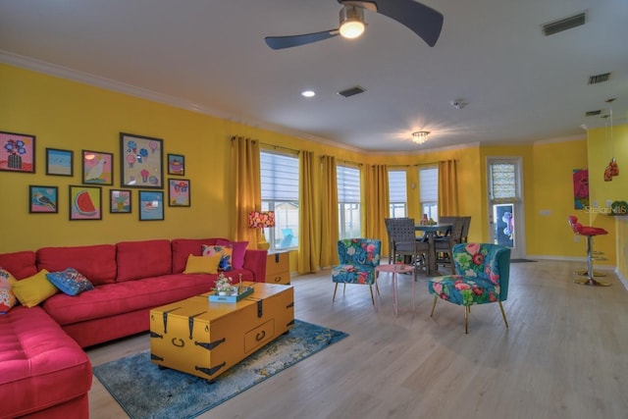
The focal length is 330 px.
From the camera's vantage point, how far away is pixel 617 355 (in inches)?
102

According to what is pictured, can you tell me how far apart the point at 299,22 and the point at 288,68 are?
80 cm

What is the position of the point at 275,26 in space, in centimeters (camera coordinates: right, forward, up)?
(-32, 268, 150)

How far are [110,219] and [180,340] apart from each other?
7.09 ft

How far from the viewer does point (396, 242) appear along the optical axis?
5699 mm

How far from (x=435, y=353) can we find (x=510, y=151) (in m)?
6.35

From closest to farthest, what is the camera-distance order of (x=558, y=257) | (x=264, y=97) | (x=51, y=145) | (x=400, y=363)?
1. (x=400, y=363)
2. (x=51, y=145)
3. (x=264, y=97)
4. (x=558, y=257)

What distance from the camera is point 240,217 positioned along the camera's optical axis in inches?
197

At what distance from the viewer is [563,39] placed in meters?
2.94

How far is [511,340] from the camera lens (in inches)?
114

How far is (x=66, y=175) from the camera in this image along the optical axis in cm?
345

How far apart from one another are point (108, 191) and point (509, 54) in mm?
4476

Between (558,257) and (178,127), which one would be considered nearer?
(178,127)

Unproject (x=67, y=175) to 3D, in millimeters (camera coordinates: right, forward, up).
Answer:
(-2593, 3453, 361)

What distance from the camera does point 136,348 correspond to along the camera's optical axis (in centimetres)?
287

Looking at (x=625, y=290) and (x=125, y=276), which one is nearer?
(x=125, y=276)

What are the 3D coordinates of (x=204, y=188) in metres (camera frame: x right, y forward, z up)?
(-1.56, 4.68, 0.29)

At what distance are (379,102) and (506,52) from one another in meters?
1.68

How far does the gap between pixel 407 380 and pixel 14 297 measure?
311cm

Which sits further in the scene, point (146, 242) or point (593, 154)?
point (593, 154)

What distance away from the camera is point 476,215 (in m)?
7.31

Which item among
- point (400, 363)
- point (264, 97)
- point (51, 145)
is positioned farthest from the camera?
point (264, 97)

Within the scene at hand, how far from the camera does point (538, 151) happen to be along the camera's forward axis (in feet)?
23.9
